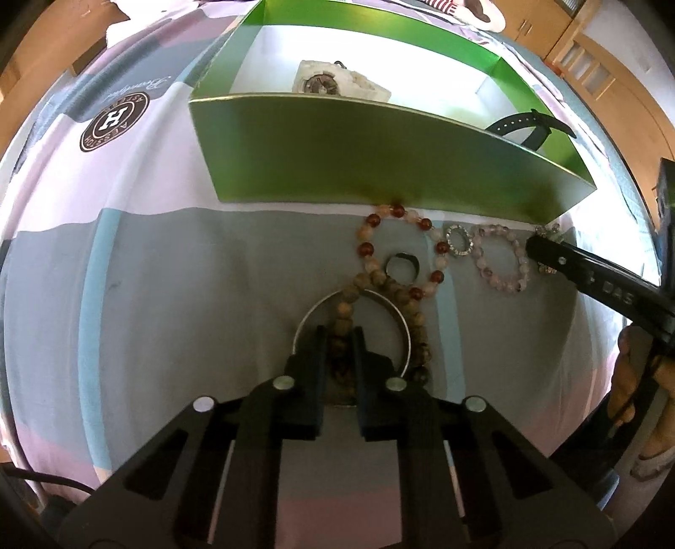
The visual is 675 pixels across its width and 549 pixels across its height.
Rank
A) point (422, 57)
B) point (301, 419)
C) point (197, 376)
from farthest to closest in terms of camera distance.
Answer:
point (422, 57) → point (197, 376) → point (301, 419)

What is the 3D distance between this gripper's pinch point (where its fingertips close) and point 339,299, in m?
0.020

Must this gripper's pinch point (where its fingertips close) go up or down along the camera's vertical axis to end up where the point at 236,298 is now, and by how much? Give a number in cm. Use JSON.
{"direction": "up", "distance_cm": 2.0}

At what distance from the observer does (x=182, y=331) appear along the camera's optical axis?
10.9 cm

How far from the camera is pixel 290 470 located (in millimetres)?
96

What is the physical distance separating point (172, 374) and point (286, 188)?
0.367 ft

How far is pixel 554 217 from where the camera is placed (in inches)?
6.64

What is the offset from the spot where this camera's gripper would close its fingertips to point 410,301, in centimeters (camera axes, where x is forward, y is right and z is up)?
(0.4, 3.9, 1.7)

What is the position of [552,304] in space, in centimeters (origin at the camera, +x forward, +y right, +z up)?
(15.9, 17.8, -2.9)

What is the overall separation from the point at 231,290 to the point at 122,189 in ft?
0.343

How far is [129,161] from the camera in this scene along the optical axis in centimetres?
12.2

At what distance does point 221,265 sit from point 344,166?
7.8 cm

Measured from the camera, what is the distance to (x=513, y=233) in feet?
0.558

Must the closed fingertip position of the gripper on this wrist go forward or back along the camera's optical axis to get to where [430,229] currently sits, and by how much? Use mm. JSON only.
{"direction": "forward", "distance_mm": 24}

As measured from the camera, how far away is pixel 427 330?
0.133 metres

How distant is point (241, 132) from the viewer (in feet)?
0.290

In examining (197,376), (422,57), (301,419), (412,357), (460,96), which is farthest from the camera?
(460,96)

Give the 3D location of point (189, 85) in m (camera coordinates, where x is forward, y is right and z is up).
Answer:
(0.157, -0.130, 0.160)

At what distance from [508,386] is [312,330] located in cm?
13.2

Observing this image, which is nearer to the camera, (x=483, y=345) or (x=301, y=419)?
(x=301, y=419)

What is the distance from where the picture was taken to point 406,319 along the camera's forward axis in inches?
5.15

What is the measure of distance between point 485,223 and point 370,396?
155 millimetres

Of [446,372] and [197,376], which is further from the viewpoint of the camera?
[446,372]

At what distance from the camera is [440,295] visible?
0.142 metres

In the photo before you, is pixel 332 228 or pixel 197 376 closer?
pixel 197 376

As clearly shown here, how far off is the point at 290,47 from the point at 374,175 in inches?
7.96

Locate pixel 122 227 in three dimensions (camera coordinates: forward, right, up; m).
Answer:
(0.115, -0.129, 0.025)
